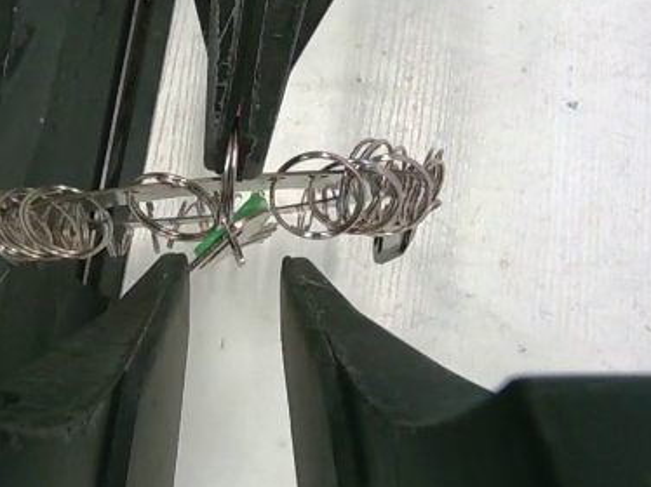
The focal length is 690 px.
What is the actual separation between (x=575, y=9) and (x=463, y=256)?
15.0cm

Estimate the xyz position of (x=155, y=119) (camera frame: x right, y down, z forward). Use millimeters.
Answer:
(-92, -67, 360)

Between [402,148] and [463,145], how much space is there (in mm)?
32

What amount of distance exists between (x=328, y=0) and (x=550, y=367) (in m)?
0.26

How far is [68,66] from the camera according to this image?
35.9 centimetres

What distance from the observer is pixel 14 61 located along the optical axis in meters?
0.36

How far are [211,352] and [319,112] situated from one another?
13.8 centimetres

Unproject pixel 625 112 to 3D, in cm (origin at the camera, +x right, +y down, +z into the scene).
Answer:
(15.8, -7.0, 37.7)

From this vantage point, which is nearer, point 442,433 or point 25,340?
point 442,433

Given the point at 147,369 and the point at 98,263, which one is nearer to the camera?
the point at 147,369

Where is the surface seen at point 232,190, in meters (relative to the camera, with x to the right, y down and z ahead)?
(-0.020, -0.011, 0.144)

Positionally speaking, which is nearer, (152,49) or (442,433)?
(442,433)

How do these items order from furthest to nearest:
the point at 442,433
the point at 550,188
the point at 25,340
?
1. the point at 550,188
2. the point at 25,340
3. the point at 442,433

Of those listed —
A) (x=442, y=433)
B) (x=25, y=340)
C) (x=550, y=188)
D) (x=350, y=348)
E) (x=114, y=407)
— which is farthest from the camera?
(x=550, y=188)

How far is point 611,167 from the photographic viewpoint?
37.3 centimetres

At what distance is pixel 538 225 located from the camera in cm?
36.8

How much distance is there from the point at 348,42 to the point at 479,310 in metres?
0.16

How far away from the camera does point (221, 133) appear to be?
0.14 m

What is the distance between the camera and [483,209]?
0.37 meters

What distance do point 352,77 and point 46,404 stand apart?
1.049ft

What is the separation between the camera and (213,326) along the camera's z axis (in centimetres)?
35.3

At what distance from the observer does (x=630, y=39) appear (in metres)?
0.38

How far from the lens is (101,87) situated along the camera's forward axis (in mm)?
360
